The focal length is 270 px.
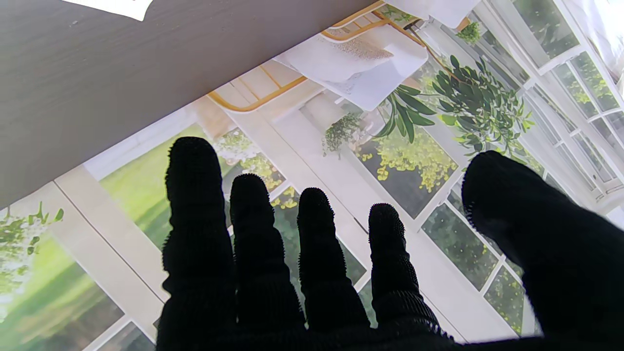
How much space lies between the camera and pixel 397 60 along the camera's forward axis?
618 millimetres

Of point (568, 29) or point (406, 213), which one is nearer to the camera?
point (406, 213)

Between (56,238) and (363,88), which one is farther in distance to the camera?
(363,88)

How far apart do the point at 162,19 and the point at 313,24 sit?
340 mm

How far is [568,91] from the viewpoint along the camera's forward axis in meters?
0.846

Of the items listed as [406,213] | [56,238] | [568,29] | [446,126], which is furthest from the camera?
[568,29]

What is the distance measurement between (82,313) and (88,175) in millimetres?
194

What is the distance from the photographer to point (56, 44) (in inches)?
8.17

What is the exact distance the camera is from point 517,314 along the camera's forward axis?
0.506 m

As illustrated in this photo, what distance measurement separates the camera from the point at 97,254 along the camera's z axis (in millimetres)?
379

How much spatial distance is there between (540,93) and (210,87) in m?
0.898

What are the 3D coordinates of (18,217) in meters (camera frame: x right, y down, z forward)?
(-0.418, 0.062, 0.364)

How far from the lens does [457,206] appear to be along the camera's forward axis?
1.768 feet

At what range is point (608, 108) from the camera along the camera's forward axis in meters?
0.827

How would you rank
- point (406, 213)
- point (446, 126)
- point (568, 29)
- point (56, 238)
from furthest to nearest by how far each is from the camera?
point (568, 29), point (446, 126), point (406, 213), point (56, 238)

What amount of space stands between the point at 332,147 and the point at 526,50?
2.614 ft

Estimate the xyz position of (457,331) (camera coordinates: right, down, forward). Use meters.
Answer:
(0.245, 0.281, 0.468)

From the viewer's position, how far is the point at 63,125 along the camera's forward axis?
293mm

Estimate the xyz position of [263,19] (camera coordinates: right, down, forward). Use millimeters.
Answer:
(-82, -227, 393)

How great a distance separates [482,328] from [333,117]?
0.478m

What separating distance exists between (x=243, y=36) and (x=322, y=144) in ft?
0.718

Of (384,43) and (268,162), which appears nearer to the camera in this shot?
(268,162)

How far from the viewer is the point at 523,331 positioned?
0.499m
